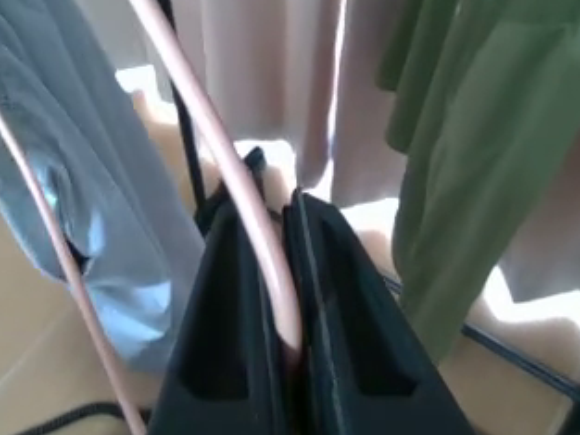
Which of these two is further from the camera: the spot at pixel [362, 23], the spot at pixel [39, 323]?
A. the spot at pixel [39, 323] B. the spot at pixel [362, 23]
A
From where this photo was taken, how far away is the spot at pixel [8, 328]?
A. 61 cm B. 105 cm
B
Guess how far the spot at pixel [269, 161] is from the lens.
A. 191 cm B. 114 cm
B
I need to know which of the spot at pixel [167, 128] and the spot at pixel [506, 408] is farther from the camera.
A. the spot at pixel [506, 408] B. the spot at pixel [167, 128]
B
Based on this photo, what's the distance between the spot at pixel [549, 300] and the spot at pixel [167, 128]?
A. 80 cm B. 119 cm
A
